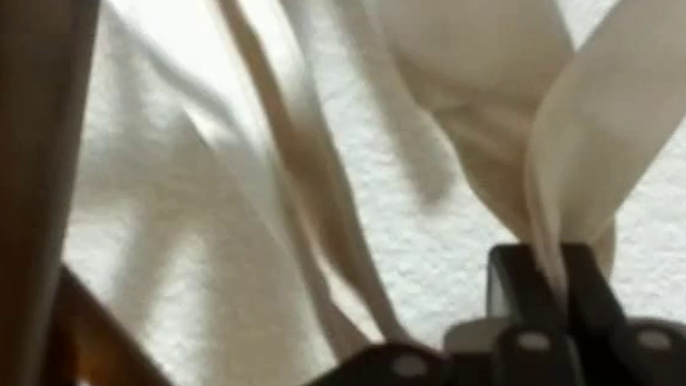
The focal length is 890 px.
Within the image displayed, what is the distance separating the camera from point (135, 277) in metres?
0.393

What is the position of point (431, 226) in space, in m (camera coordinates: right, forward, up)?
(0.040, 0.401, -0.015)

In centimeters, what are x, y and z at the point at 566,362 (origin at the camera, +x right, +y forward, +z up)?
(3.1, 12.1, -2.4)

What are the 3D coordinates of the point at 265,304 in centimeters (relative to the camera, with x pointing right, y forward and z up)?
(-3.3, 38.5, -4.8)

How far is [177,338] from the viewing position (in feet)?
1.245

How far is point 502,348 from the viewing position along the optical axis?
0.125 meters

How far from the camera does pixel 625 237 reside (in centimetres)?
38.7

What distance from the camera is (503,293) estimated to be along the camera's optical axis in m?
0.151

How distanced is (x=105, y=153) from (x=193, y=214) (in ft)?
0.177

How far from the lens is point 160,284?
1.284 feet

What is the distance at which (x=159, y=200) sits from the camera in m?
0.411

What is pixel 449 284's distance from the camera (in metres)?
0.386

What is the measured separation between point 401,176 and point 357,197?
0.89 inches

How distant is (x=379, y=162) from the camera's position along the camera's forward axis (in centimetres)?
42.0
